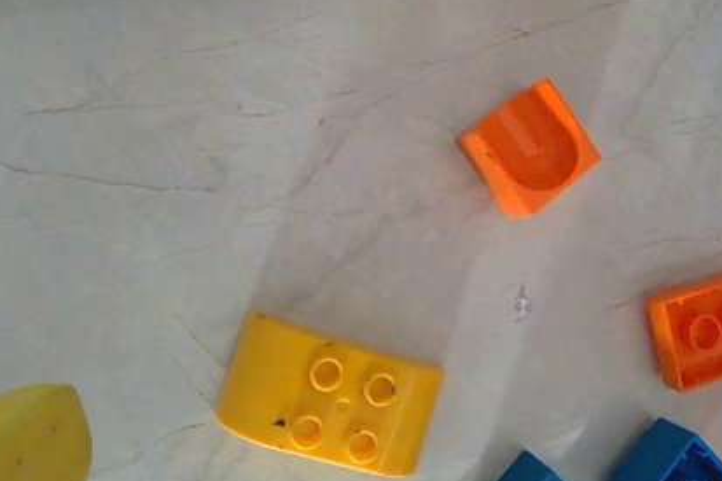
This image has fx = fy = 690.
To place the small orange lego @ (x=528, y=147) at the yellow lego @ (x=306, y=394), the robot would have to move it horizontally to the left in the image.
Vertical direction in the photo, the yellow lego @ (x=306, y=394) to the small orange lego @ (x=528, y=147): up.
